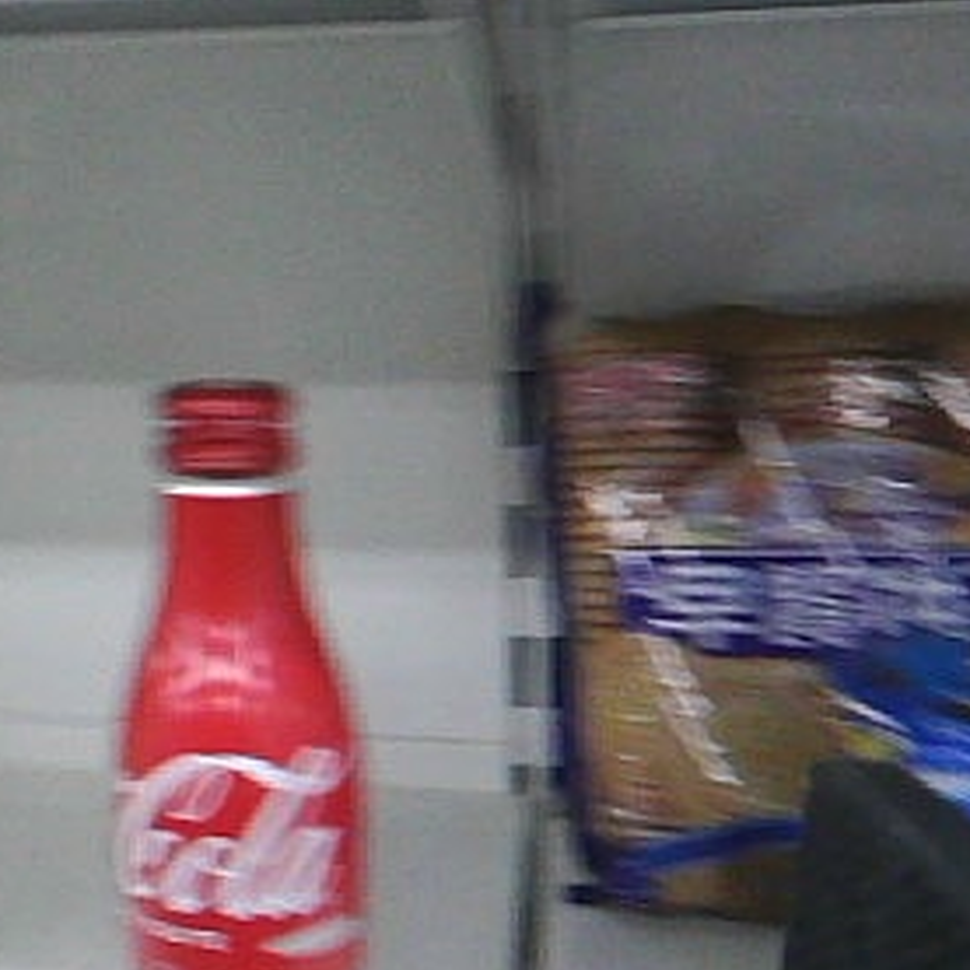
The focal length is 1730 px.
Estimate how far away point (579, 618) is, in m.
0.542
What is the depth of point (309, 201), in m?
0.623
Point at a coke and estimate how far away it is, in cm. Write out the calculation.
Location: (246, 789)
Opposite edges: (116, 844), (361, 839)
Apparent size = √((361 − 116)² + (844 − 839)²) = 245 px
Actual size ≈ 5.1 cm
Depth = focal length × actual size ÷ apparent size = 1730 × 5.1 ÷ 245 = 36.0 cm
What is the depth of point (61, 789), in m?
0.654
